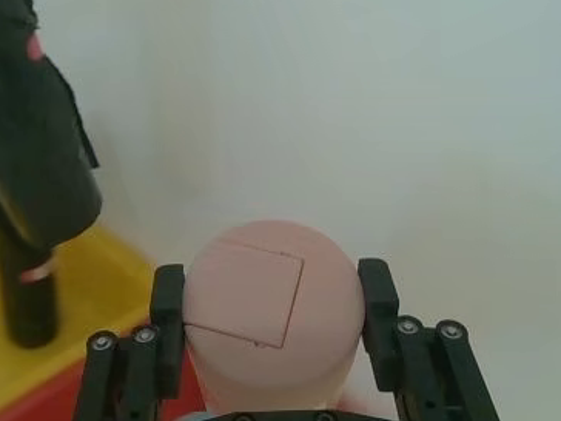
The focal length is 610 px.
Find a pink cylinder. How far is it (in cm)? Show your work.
Position in the image: (267, 316)
Endpoints: (184, 320), (364, 310)
Size in the image = sqrt((364 - 184)**2 + (320 - 310)**2) = 180 px
Real size ~ 4.8 cm
Depth = focal length * real size / size in the image = 610 * 4.8 / 180 = 16.3 cm
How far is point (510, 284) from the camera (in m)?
0.286
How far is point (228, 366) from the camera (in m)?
0.157
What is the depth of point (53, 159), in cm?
25.7
